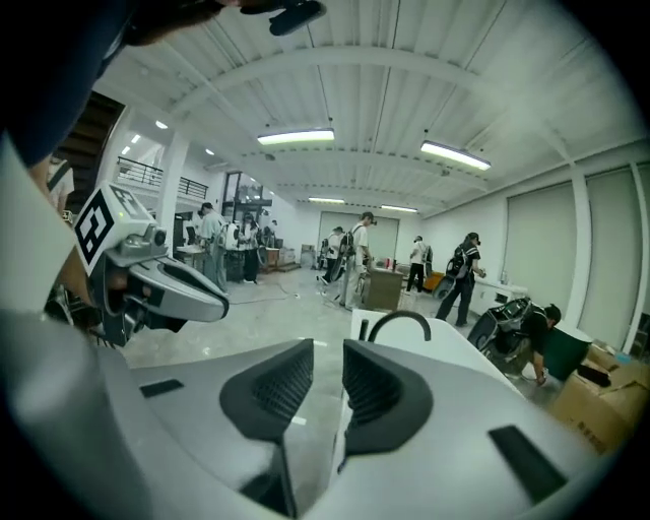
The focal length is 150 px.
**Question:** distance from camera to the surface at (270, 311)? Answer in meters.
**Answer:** The camera is 2.206 meters from the surface at (270, 311).

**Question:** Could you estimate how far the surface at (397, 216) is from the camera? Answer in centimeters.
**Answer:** 491.6 centimeters, roughly.

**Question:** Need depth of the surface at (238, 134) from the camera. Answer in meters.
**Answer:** Close to 2.087 meters.

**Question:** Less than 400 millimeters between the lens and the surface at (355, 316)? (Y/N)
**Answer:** N

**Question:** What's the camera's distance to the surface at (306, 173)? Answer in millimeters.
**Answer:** The depth is 3778 millimeters.

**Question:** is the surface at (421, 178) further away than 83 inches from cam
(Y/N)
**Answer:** Y

